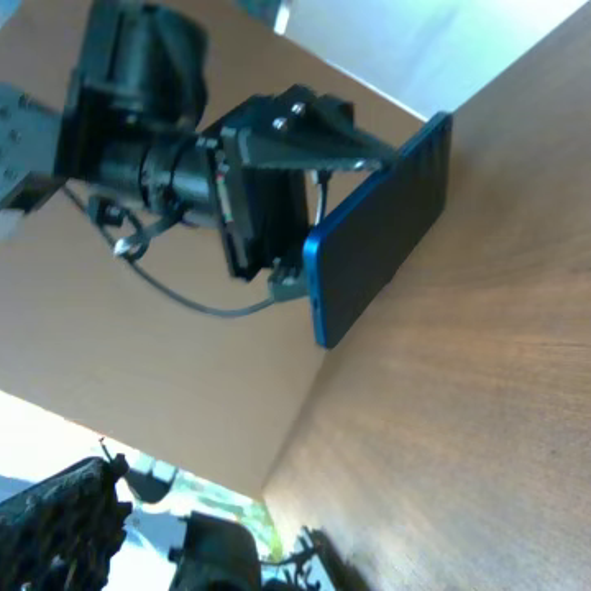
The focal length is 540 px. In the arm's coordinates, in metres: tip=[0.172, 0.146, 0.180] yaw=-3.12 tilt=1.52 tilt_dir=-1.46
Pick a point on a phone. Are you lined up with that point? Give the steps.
Phone: pixel (363, 240)
Where the gripper would land if lowered vertically: right of the image
Gap right in the image ≈ -0.035 m
Gap up in the image ≈ 0.189 m
Image right, in the arm's axes = (cos(yaw), sin(yaw)) = (cos(-3.12), sin(-3.12)) = (-1.000, -0.022)
Image up, in the arm's axes = (-sin(yaw), cos(yaw)) = (0.022, -1.000)
Move = gap right * image right + gap up * image up = -0.035 * (-1.000, -0.022) + 0.189 * (0.022, -1.000) = (0.039, -0.188) m
Goal = tip + move = (0.172, 0.146) + (0.039, -0.188) = (0.211, -0.042) m
Distance to move = sqrt(0.039^2 + (-0.188)^2) = 0.192 m
Lined up (within 0.02 m)? 0.192 >= 0.02, so no
